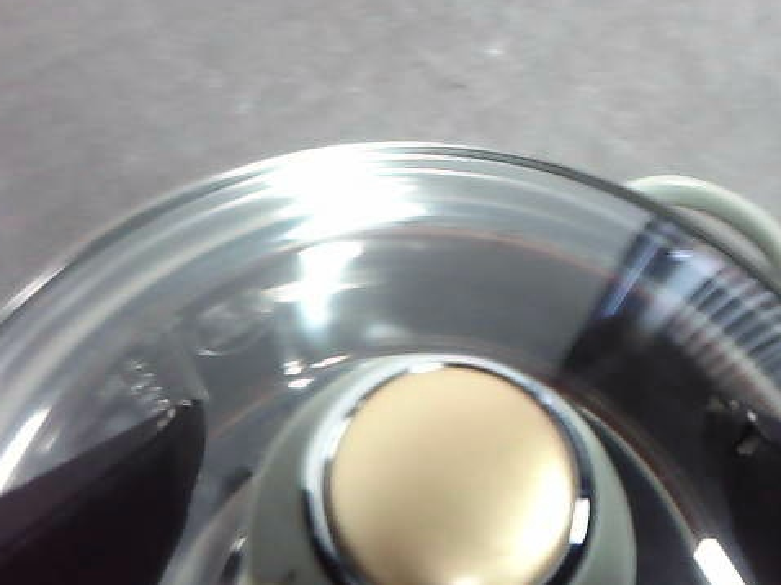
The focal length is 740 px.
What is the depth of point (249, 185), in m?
0.218
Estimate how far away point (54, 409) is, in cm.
18.5
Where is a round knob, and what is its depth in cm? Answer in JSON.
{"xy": [453, 489], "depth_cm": 12.2}
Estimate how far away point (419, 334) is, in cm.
24.0
